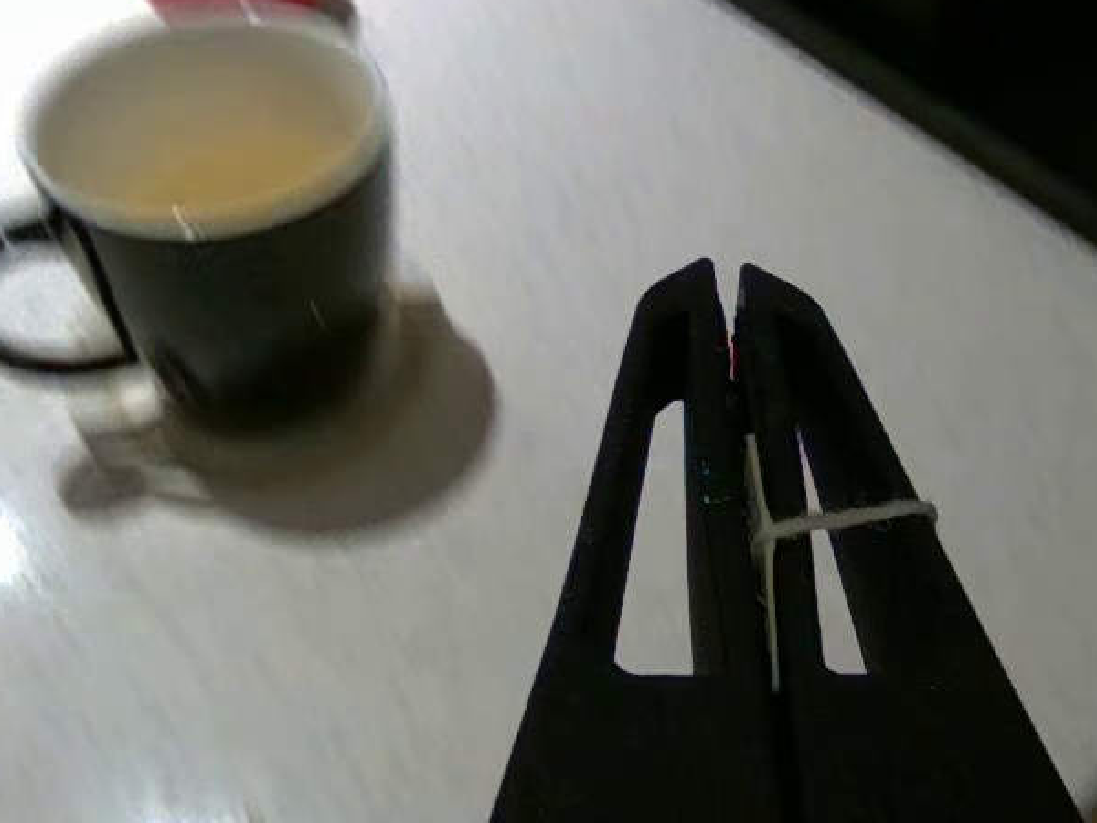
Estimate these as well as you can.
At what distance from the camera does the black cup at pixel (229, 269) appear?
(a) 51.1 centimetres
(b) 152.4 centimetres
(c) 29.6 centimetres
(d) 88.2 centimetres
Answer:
(c)
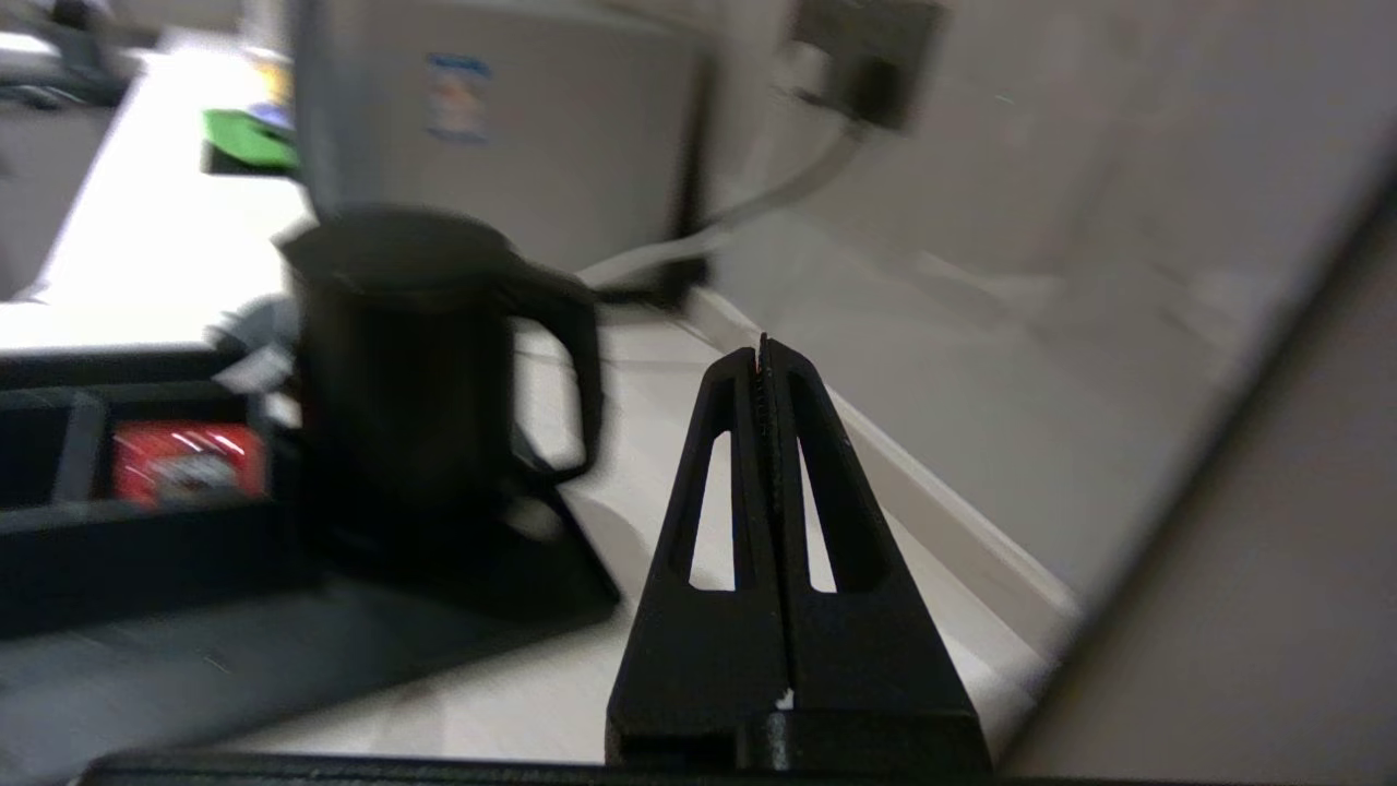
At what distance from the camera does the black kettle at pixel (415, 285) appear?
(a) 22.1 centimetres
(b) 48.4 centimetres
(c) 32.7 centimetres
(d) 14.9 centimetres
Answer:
(c)
